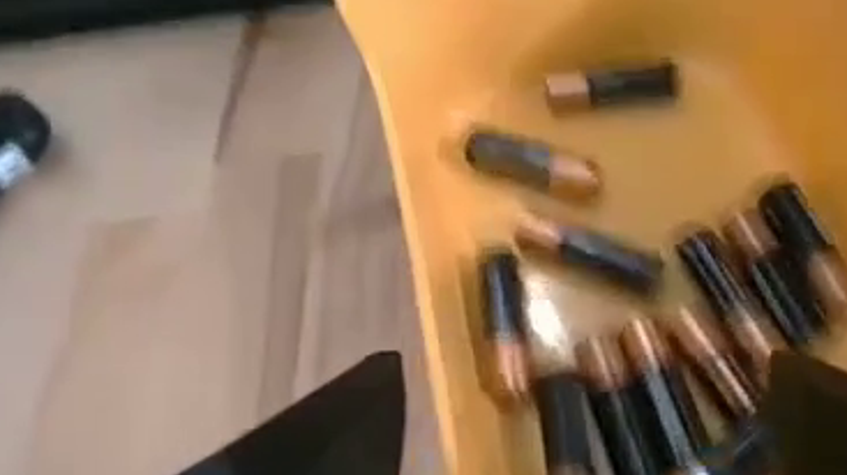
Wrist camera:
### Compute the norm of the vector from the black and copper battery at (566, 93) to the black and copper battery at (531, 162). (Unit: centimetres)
3.4cm

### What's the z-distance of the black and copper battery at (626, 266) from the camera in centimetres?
23.6cm

